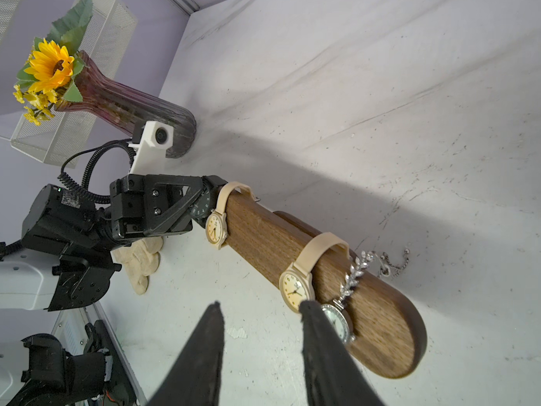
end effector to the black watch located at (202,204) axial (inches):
7.4
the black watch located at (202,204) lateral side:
left
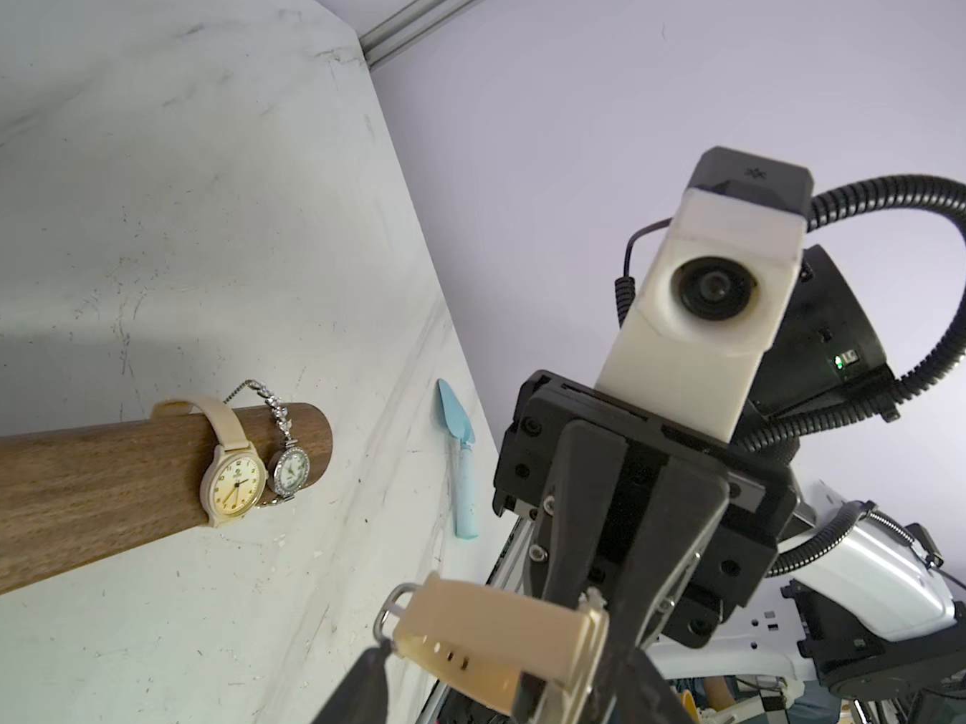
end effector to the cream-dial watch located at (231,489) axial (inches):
5.1
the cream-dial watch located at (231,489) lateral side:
left
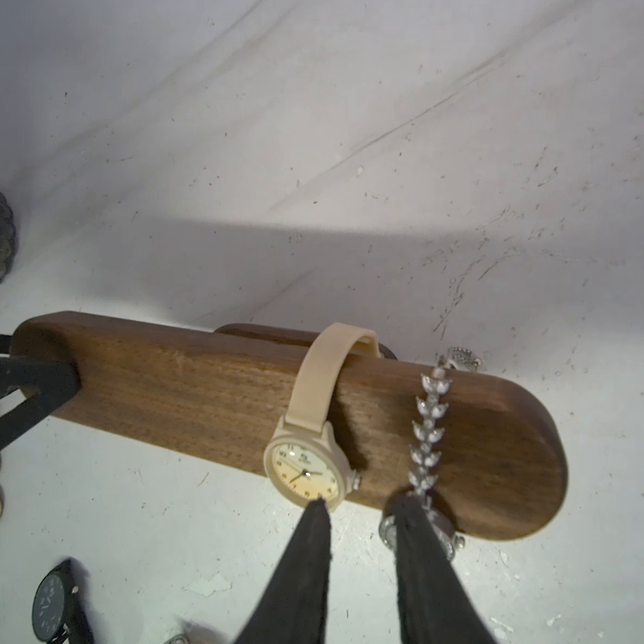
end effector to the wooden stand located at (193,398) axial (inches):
2.2
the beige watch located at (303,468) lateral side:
left
